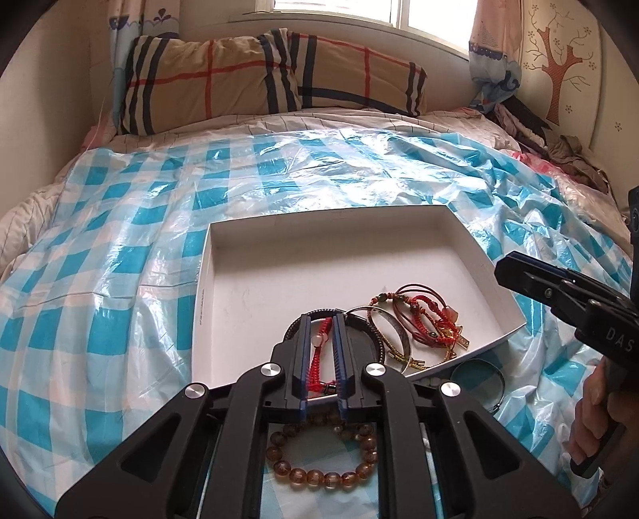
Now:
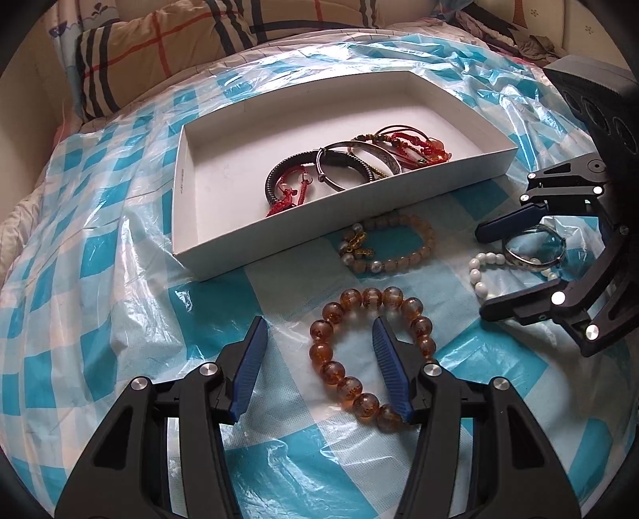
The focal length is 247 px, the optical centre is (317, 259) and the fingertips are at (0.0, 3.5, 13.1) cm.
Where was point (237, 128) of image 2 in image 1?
[264, 242]
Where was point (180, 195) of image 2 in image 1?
[199, 326]
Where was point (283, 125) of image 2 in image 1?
[310, 254]
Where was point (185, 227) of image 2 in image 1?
[202, 368]
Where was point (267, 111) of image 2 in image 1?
[297, 230]
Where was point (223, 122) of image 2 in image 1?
[251, 231]
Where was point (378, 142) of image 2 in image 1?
[398, 303]
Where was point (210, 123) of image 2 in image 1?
[238, 229]
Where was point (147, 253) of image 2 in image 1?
[161, 366]
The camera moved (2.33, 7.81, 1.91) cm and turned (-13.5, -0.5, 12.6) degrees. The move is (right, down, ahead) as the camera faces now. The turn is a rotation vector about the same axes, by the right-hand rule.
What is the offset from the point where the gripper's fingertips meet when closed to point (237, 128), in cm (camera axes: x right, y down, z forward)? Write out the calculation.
Same point in image 1: (264, 242)
Lens distortion: too large to triangulate
Depth ≈ 23.5 cm
Right of the camera ≈ -8.8 cm
Down from the camera ≈ -14.5 cm
From the fingertips = (right, down, depth) - fingertips = (-8.8, -14.5, 23.5) - (0.0, 3.5, 13.1) = (-8.8, -18.0, 10.4) cm
Between the fingers? no
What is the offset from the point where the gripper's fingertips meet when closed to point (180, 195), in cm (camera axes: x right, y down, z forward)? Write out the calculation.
Same point in image 1: (199, 326)
Lens distortion: too large to triangulate
Depth ≈ 16.1 cm
Right of the camera ≈ -10.4 cm
Down from the camera ≈ -4.9 cm
From the fingertips = (right, down, depth) - fingertips = (-10.4, -4.9, 16.1) - (0.0, 3.5, 13.1) = (-10.4, -8.4, 3.0) cm
Between the fingers? no
